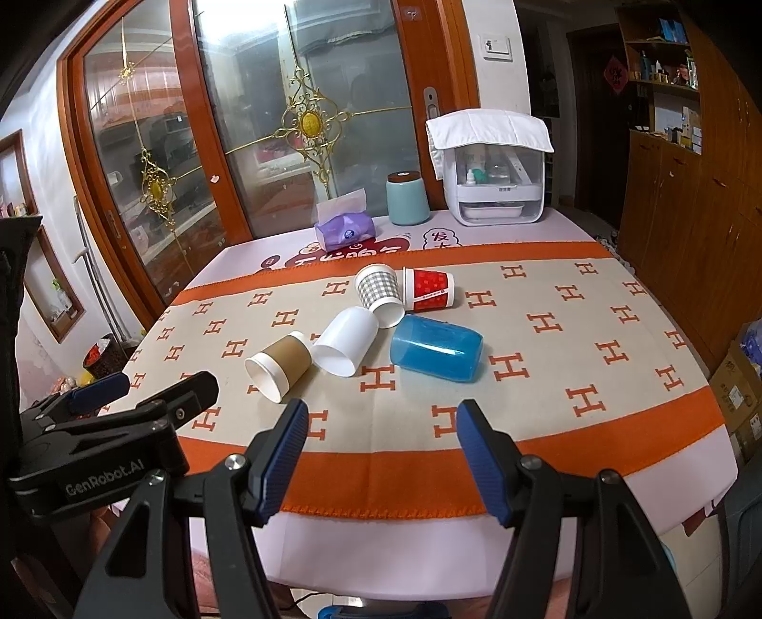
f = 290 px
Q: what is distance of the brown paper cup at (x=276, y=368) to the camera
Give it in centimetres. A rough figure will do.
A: 34 centimetres.
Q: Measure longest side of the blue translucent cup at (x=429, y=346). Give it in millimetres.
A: 105 millimetres.
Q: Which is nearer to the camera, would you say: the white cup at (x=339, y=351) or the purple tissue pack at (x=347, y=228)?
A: The white cup.
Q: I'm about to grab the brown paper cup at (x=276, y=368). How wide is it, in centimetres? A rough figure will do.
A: 6 centimetres.
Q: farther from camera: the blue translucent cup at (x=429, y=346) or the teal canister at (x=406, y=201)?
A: The teal canister.
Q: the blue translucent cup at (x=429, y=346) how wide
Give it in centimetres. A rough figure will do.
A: 7 centimetres.
